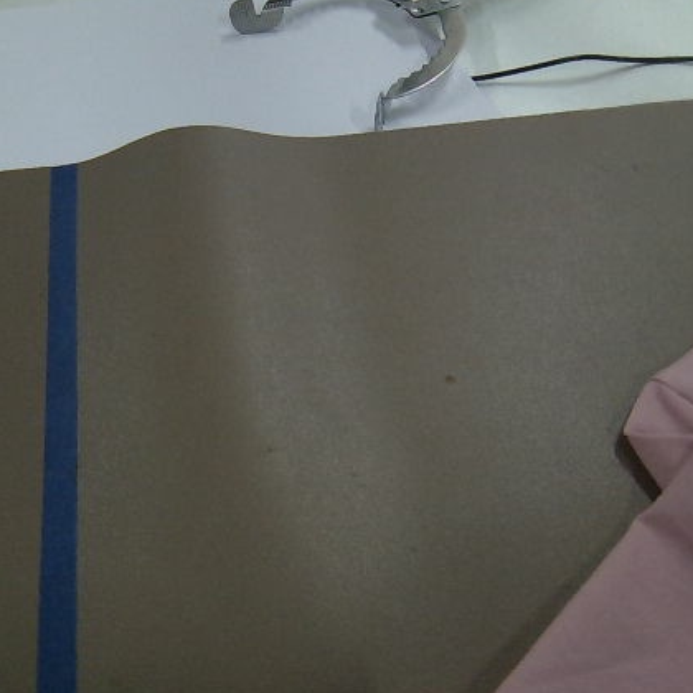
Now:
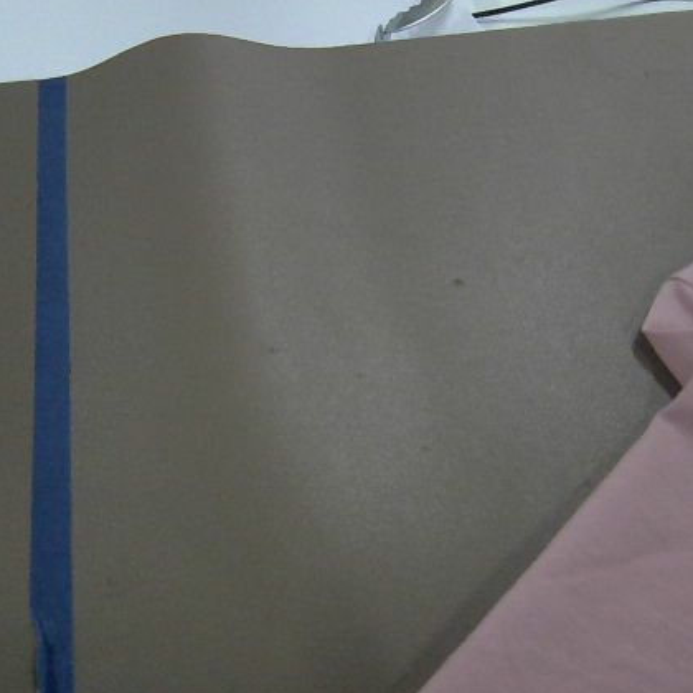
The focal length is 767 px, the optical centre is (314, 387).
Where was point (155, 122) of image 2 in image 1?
[163, 214]
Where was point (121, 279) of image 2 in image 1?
[127, 373]
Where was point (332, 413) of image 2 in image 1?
[326, 512]
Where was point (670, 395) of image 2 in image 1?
[650, 498]
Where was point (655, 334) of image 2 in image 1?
[636, 437]
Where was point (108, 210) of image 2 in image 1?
[116, 302]
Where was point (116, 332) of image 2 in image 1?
[122, 427]
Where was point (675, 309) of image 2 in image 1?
[656, 412]
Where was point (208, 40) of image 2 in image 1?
[214, 131]
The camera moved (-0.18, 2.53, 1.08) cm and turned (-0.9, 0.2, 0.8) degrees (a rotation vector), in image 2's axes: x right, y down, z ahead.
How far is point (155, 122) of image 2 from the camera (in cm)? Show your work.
In image 1: (163, 214)
Lens distortion: small
Corrected for the turn = (163, 214) rotated by (0.9, -0.2, -0.8) degrees = (157, 203)
Disparity in y = 203 − 122 = 81 px
Pixels from centre = 203 − 387 = -184 px
Depth = (focal length × move down − pixels from centre × move ahead) / disparity = (767 × 2.53 − (-184) × 1.08) / 81 = (1940.51 − (-198.72)) / 81 = 2139.23 / 81 = 26.4 cm
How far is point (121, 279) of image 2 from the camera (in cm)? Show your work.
In image 1: (127, 373)
Lens distortion: small
Corrected for the turn = (127, 373) rotated by (0.9, -0.2, -0.8) degrees = (124, 364)
Disparity in y = 364 − 279 = 85 px
Pixels from centre = 364 − 387 = -23 px
Depth = (focal length × move down − pixels from centre × move ahead) / disparity = (767 × 2.53 − (-23) × 1.08) / 85 = (1940.51 − (-24.84)) / 85 = 1965.35 / 85 = 23.1 cm
